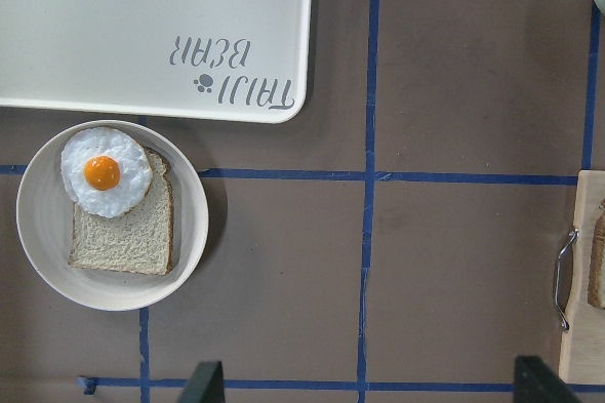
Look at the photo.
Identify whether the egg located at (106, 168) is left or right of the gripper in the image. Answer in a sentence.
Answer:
Measured against the claw, the egg located at (106, 168) lies left.
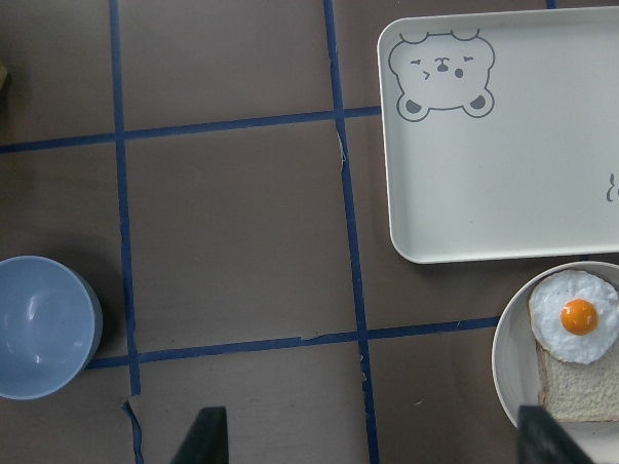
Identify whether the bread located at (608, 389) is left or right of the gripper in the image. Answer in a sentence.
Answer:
Measured against the claw, the bread located at (608, 389) lies right.
